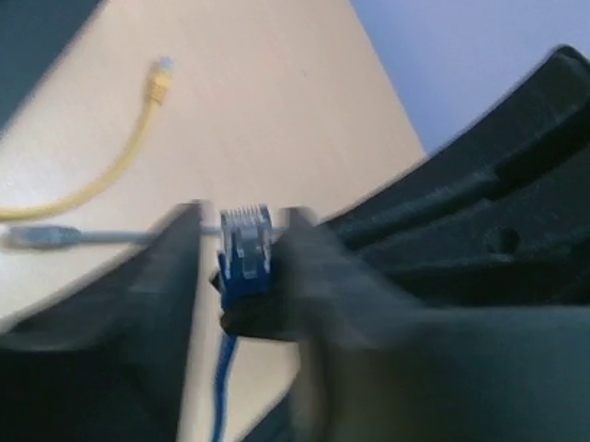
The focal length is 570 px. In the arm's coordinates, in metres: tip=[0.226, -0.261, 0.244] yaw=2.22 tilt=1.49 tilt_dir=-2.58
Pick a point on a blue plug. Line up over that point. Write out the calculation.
Blue plug: at (246, 250)
Going straight down, the gripper lands at: (233, 220)
Offset right in the picture ≈ 0.004 m
Offset up in the picture ≈ -0.007 m
Picture right, in the arm's axes = (cos(yaw), sin(yaw)) = (cos(2.22), sin(2.22)) = (-0.605, 0.797)
Picture up, in the arm's axes = (-sin(yaw), cos(yaw)) = (-0.797, -0.605)
Move = offset right × picture right + offset up × picture up = 0.004 × (-0.605, 0.797) + (-0.007) × (-0.797, -0.605) = (0.003, 0.007) m
Goal = tip + move = (0.226, -0.261) + (0.003, 0.007) = (0.229, -0.254) m
Distance to move = √(0.003² + 0.007²) = 0.008 m
Lined up already (within 0.02 m)? 0.008 < 0.02, so yes
